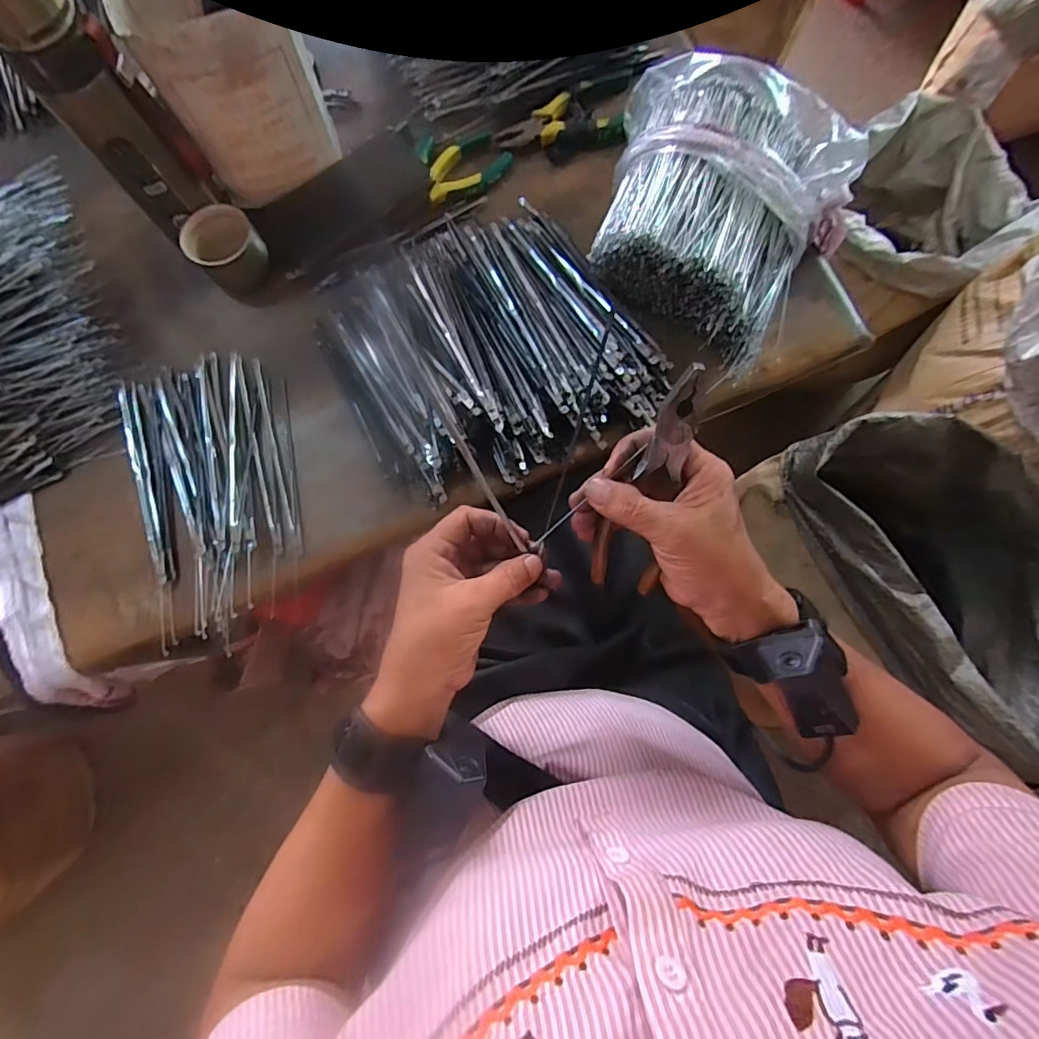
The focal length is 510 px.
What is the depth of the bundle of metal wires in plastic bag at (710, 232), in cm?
46.0
